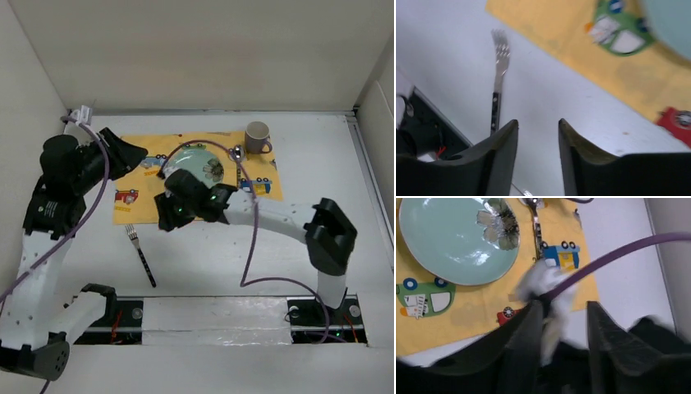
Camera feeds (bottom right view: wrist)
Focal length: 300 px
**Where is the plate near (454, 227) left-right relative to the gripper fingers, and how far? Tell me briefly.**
Close to 18.6 centimeters left.

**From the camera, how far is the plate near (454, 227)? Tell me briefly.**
Approximately 47.7 centimeters.

